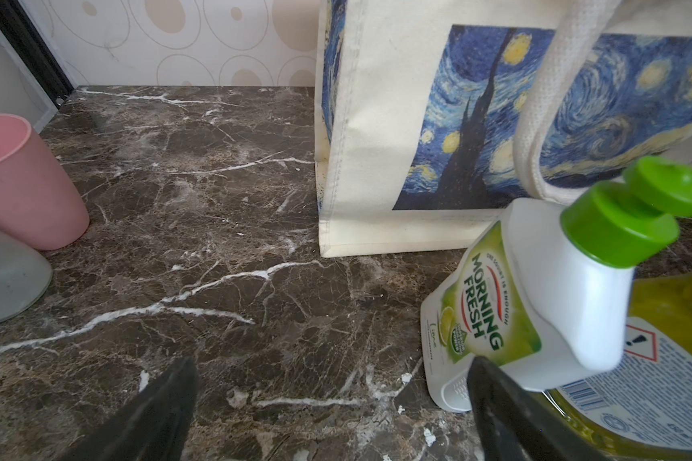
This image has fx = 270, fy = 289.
What is the two-direction offset between the gripper axis and the pink cup at (10,185)?
1: 25 cm left; 1 cm up
2: 25 cm right; 1 cm up
1
Estimate how much forward motion is left before the fingertips come level with the pink cup at (10,185).
1: 14 cm
2: 8 cm
3: 23 cm
1
